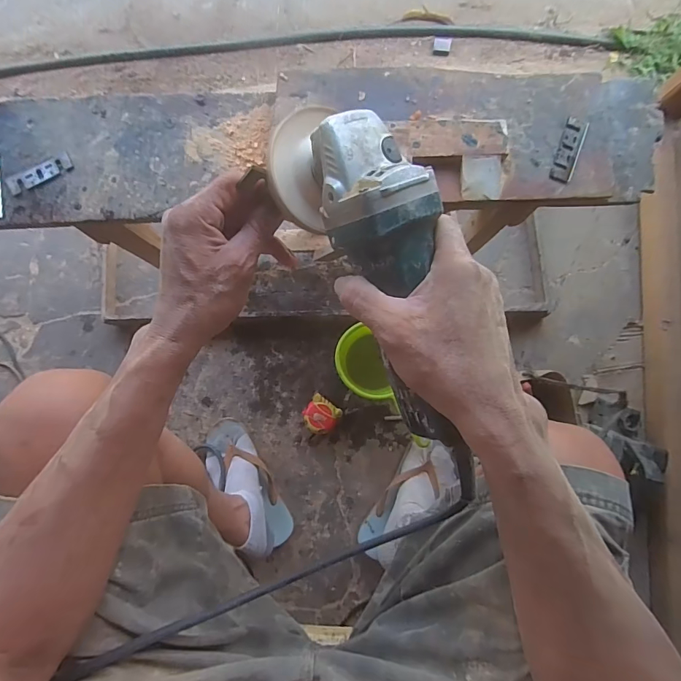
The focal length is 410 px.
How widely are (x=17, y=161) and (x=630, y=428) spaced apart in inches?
42.87

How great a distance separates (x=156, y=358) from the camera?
31.5 cm

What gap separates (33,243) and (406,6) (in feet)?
3.807

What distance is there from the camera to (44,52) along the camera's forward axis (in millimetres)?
1166

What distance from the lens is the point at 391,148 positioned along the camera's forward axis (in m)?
0.282

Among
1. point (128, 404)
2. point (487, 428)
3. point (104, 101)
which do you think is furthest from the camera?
point (104, 101)

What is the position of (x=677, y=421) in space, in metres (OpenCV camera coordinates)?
(0.676, 0.162, 0.817)

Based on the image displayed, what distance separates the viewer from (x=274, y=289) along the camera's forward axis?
0.917 m

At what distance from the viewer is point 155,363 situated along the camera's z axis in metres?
0.315

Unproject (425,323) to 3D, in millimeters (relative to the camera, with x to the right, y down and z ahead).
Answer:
(55, -11, 263)

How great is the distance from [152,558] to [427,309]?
34.4 cm

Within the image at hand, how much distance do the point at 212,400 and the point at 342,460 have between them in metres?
0.309

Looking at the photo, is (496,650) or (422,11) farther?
(422,11)

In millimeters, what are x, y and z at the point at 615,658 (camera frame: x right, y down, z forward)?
(178, 206, 266)

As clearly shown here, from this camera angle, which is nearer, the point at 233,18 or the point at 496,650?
the point at 496,650

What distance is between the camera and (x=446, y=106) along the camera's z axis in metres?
0.497

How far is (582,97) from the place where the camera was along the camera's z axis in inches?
19.72

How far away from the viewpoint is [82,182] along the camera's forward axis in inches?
20.02

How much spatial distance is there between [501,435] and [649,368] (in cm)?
82.9

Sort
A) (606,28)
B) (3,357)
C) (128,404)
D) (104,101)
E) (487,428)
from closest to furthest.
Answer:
(487,428)
(128,404)
(104,101)
(3,357)
(606,28)

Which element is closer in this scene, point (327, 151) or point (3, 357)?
point (327, 151)

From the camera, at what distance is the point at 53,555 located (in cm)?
29.4

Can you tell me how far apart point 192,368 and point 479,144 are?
692 mm
